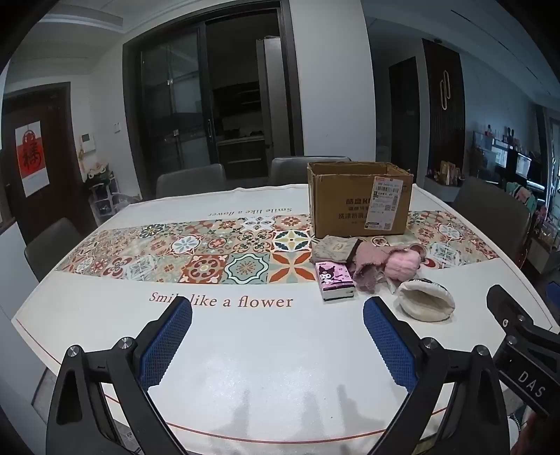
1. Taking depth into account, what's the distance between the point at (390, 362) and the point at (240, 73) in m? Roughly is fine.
3.95 m
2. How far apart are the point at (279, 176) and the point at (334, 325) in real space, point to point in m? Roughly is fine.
0.73 m
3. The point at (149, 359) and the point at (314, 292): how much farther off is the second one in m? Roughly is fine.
0.29 m
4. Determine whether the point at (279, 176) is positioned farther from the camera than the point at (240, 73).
No
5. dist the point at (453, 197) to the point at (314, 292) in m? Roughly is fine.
2.63 m
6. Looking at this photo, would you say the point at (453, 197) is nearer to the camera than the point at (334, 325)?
No
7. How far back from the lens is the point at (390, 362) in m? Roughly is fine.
0.07 m
